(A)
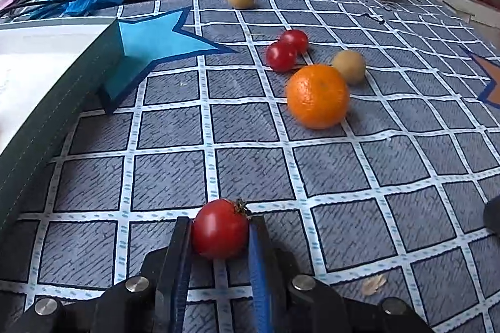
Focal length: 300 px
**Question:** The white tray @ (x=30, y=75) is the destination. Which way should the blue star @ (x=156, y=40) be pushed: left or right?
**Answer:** left

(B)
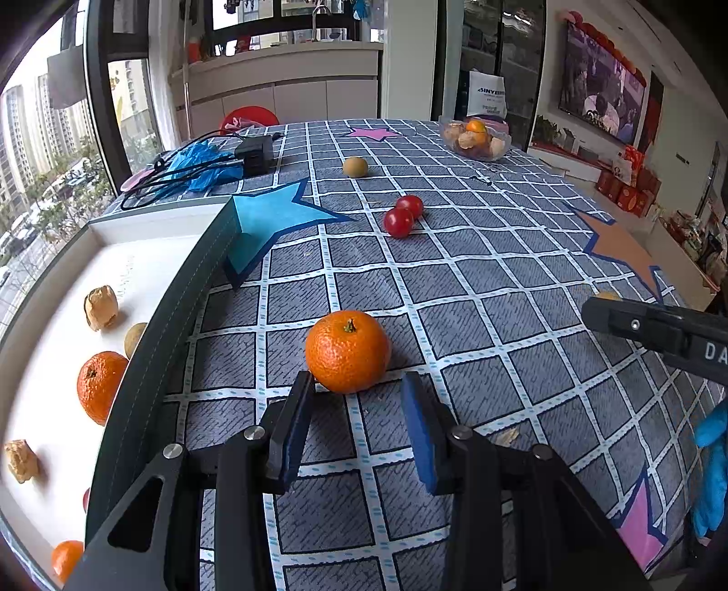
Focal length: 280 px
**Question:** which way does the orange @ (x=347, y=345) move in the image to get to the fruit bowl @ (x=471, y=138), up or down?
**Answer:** up

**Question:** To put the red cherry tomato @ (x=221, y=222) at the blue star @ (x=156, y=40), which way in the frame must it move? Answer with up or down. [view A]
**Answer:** up

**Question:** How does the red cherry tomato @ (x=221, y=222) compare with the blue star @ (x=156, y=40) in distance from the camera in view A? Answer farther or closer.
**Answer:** closer

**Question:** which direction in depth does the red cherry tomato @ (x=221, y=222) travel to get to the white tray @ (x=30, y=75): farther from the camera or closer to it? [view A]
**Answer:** farther

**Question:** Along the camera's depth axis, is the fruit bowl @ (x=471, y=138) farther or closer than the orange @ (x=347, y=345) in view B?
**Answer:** farther

